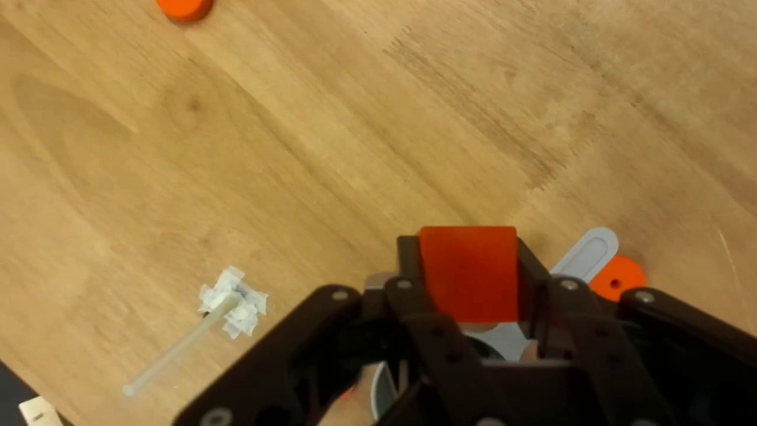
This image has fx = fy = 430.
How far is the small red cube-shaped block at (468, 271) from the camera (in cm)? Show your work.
Real size ≈ 3.3 cm
Edge pixels: (468, 226), (468, 323)
Size in the image = 323 - 226 = 97 px
Distance = focal length * real size / size in the image = 430 * 3.3 / 97 = 14.6 cm
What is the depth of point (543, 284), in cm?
12.9
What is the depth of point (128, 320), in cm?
32.7
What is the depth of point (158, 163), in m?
0.306
